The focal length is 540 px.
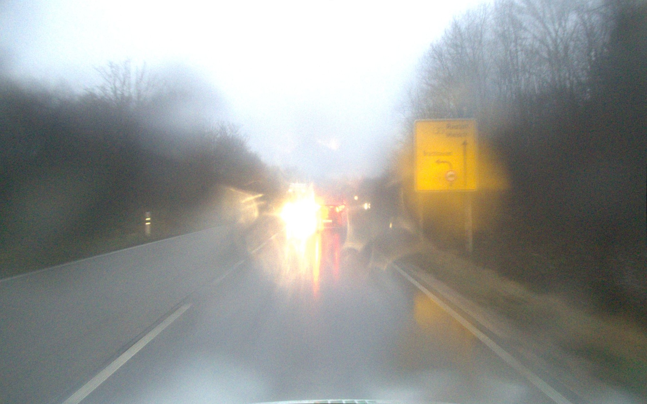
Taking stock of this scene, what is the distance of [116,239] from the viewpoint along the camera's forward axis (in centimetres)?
2021

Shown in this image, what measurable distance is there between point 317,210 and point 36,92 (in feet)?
46.6

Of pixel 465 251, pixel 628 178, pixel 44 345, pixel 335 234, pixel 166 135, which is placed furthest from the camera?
pixel 166 135

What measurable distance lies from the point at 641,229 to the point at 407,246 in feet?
28.9

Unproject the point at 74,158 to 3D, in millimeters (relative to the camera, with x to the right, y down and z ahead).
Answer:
(-11760, -1779, 25181)

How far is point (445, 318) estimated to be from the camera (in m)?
19.7

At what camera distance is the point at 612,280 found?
45.5 feet

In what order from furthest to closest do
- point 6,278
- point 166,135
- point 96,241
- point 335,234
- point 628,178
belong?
point 166,135 > point 335,234 > point 96,241 > point 628,178 > point 6,278

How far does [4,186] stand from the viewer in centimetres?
1944

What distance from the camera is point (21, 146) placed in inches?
799

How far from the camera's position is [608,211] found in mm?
12736

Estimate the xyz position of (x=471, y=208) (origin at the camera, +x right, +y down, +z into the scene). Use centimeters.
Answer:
(517, 34, 1968)

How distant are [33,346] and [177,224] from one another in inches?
1060

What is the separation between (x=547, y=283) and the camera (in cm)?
1684

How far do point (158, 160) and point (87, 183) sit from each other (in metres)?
11.9

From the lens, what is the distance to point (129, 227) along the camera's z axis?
82.4 feet

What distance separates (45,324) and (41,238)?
486 inches

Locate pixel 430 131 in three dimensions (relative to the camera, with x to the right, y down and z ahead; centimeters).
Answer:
(368, -233, 1967)

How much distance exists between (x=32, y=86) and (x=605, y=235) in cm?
2089

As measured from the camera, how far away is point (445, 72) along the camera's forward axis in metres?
19.5

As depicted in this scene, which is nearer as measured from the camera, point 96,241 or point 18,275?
point 18,275

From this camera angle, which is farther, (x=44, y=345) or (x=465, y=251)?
(x=465, y=251)

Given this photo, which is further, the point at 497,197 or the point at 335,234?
the point at 335,234
